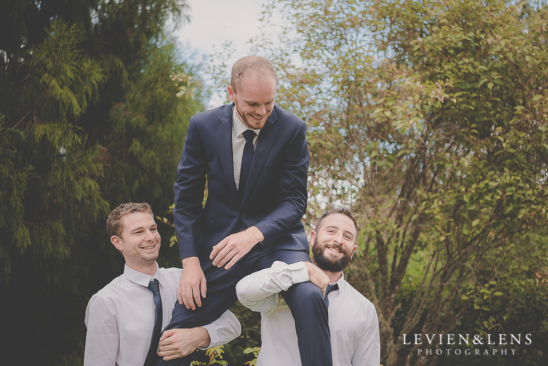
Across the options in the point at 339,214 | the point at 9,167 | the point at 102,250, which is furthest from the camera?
the point at 102,250

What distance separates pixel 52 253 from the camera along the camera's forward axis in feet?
18.9

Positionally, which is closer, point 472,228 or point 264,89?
point 264,89

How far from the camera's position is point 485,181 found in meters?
4.91

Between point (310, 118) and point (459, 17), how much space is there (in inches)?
76.8

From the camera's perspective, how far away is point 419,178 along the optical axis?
5953mm

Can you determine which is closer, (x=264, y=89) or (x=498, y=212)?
(x=264, y=89)

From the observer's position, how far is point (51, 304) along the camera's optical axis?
6133 mm

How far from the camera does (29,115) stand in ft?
18.4

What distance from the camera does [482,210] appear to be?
17.1 feet

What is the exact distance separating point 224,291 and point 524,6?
5463 millimetres

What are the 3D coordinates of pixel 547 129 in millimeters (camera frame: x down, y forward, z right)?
(-529, 4949, 2711)

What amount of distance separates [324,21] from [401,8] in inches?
34.2

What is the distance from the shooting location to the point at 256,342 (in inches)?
228

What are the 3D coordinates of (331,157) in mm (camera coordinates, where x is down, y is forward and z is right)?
(-281, 5523, 634)

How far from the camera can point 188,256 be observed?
2.68m

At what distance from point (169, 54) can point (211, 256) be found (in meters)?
5.68

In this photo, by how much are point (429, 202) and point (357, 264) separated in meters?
1.18

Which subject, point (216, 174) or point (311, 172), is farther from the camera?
point (311, 172)

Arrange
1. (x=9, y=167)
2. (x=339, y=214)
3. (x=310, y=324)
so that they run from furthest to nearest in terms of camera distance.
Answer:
(x=9, y=167), (x=339, y=214), (x=310, y=324)

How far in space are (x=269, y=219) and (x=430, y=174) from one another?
3.74 metres

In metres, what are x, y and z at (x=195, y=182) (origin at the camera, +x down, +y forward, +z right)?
(0.00, 2.80, -0.44)

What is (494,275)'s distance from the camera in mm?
5688
